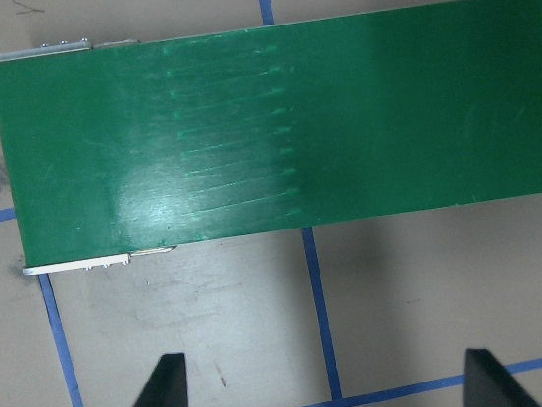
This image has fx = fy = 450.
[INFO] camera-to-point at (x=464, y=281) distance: 42.3 centimetres
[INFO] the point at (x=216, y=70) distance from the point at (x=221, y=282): 19.4 centimetres
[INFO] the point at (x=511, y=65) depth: 33.5 centimetres
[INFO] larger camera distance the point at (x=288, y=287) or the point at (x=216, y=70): the point at (x=288, y=287)
